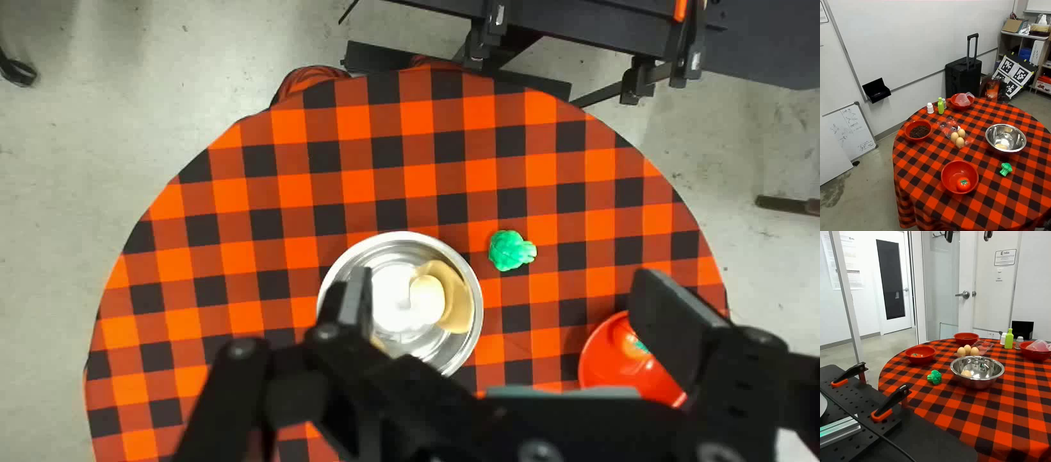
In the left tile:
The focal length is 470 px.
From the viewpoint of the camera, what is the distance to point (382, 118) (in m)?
0.613

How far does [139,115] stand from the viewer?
1.275m

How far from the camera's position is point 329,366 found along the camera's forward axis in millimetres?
104

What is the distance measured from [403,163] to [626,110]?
3.442 ft

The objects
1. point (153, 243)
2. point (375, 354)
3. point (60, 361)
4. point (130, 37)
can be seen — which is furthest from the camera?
point (60, 361)

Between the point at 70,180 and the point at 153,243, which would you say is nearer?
the point at 153,243

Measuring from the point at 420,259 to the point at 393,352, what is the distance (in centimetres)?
13.7

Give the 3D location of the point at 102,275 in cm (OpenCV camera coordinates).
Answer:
(-86.7, 12.1, 132.5)

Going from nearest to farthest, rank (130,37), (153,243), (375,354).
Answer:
1. (375,354)
2. (153,243)
3. (130,37)

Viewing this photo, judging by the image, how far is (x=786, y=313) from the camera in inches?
60.05

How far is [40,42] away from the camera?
4.040 feet

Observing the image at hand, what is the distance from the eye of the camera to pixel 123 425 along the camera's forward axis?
25.44 inches

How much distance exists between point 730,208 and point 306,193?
55.59 inches

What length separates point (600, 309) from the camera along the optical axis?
0.669 metres

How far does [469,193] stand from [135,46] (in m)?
1.109

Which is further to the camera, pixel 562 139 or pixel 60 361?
pixel 60 361

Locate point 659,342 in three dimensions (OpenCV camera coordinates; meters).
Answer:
(0.076, 0.034, 0.143)

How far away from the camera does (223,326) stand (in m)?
0.636

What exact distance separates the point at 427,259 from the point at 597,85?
1.048m

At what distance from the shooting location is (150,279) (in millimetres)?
620

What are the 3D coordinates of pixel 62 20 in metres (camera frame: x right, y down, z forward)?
(-0.906, -0.552, 1.227)

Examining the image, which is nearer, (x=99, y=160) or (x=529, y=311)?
(x=529, y=311)

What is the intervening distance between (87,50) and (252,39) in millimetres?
429
